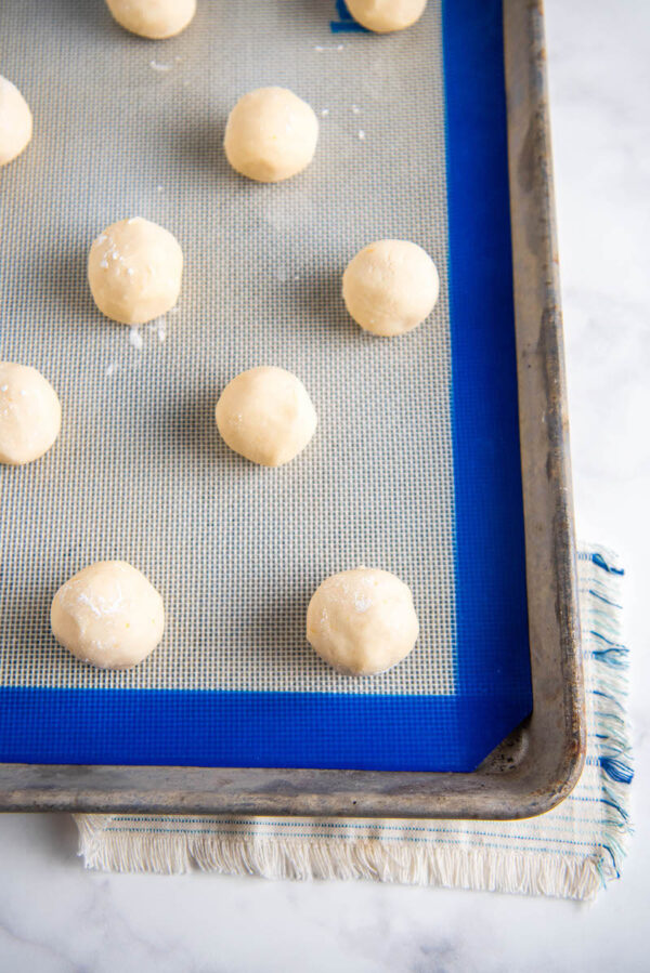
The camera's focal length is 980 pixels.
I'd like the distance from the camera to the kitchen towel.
31.5 cm.
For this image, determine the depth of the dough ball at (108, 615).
29.0 cm.
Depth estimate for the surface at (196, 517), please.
31.4 cm.
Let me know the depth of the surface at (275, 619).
30.8 cm.
